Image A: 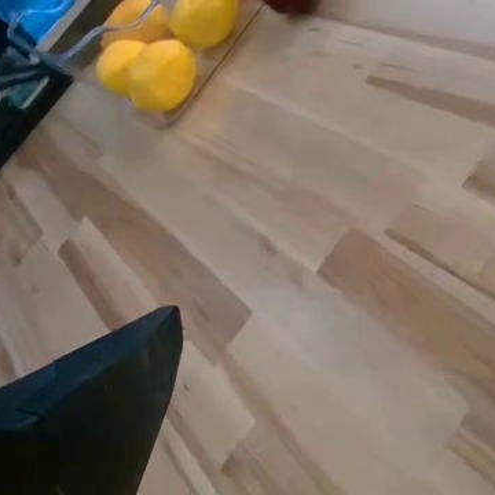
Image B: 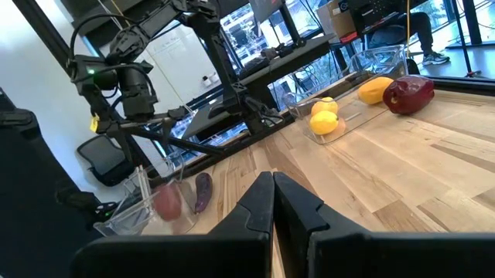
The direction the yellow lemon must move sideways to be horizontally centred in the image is left.
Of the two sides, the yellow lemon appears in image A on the left.
